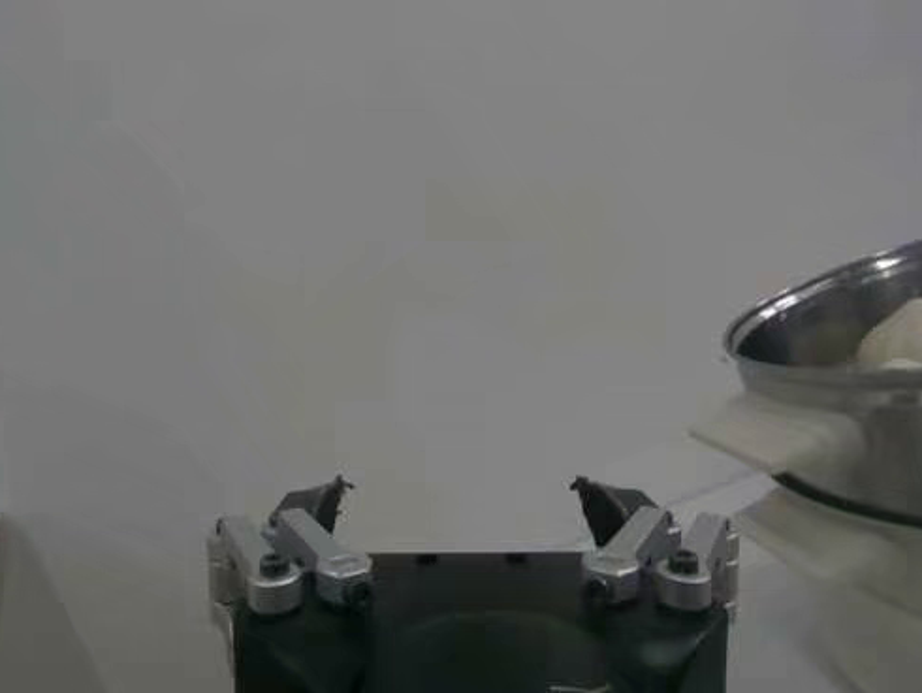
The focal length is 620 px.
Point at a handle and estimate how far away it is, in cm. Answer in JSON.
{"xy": [787, 439], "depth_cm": 29.2}
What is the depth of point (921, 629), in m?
0.297
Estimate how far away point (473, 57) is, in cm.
60.2
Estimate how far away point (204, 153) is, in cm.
59.8
